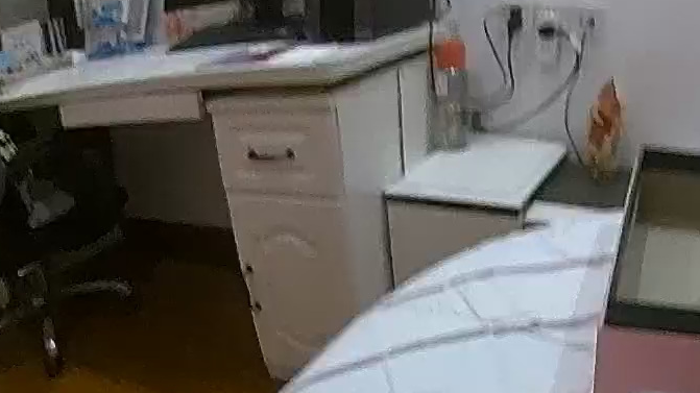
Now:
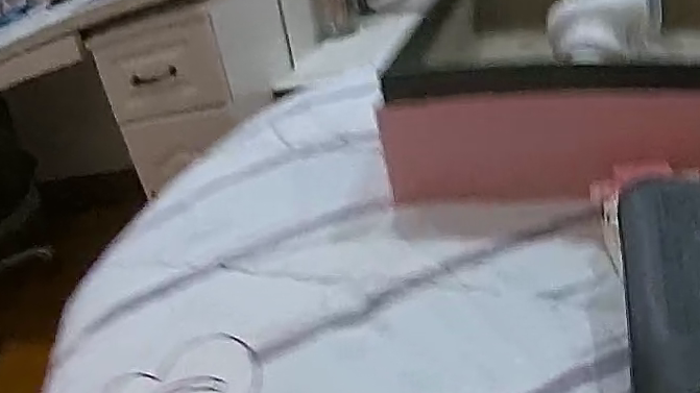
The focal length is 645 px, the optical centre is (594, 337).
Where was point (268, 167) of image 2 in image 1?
[463, 337]
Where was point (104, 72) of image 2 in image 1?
[221, 137]
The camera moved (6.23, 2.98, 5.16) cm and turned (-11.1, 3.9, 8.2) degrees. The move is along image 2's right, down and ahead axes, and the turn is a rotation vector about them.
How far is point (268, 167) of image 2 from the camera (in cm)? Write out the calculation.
In image 1: (463, 337)
Lens distortion: too large to triangulate
Estimated depth ≈ 27.8 cm
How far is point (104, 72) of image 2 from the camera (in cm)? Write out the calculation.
In image 1: (221, 137)
Lens distortion: too large to triangulate
Estimated depth ≈ 86.6 cm
